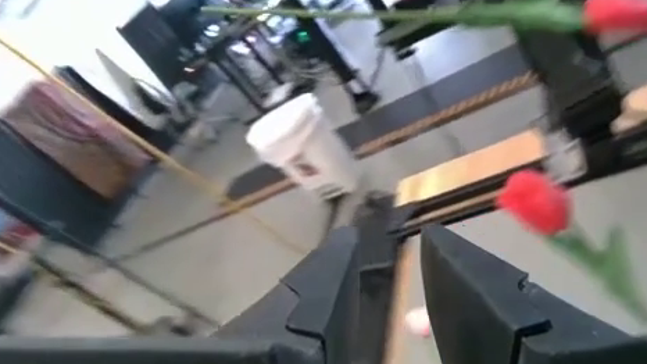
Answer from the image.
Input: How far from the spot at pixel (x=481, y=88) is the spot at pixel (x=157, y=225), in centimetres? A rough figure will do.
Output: Estimated: 336 cm.
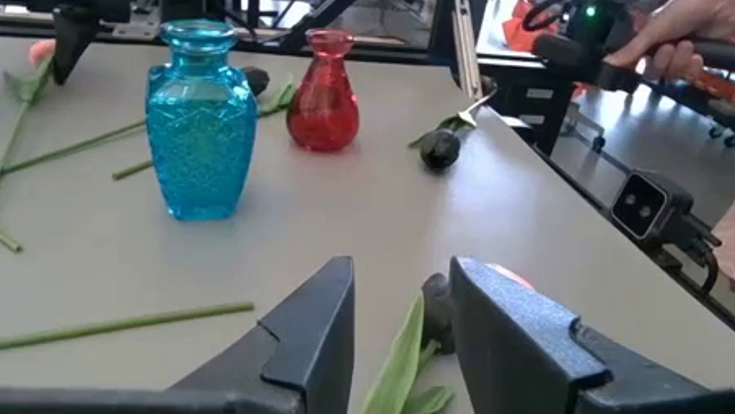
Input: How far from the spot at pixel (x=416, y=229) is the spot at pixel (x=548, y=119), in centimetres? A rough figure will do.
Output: Estimated: 60 cm.
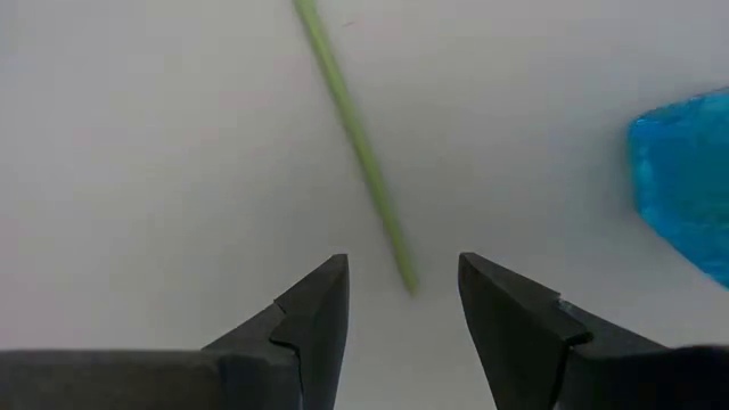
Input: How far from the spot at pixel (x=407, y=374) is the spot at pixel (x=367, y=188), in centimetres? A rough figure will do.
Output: Estimated: 9 cm.
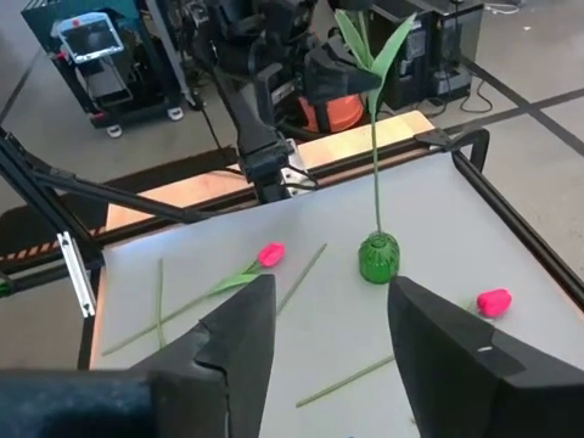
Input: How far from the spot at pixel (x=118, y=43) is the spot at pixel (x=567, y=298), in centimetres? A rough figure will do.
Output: Estimated: 253 cm.
